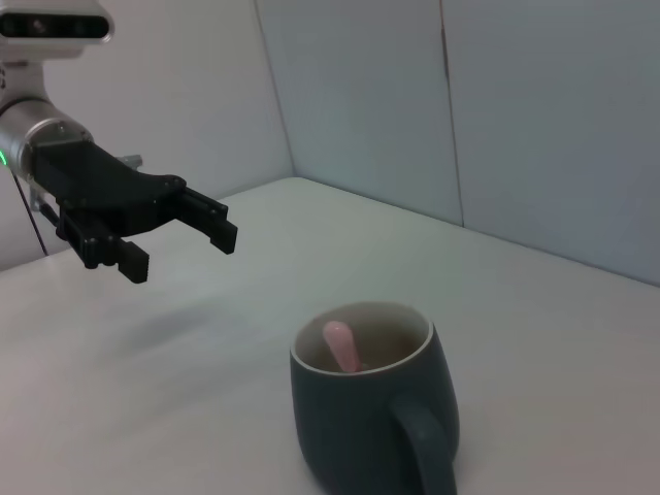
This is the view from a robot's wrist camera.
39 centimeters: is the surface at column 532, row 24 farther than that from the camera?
yes
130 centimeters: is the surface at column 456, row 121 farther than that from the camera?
no
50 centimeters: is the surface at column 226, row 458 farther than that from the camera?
no
